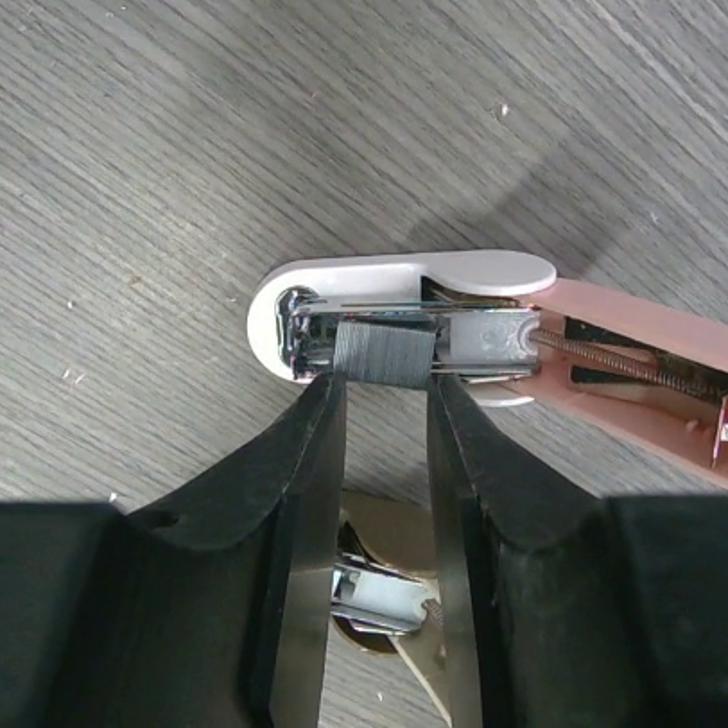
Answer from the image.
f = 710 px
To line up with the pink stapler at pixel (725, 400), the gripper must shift right.
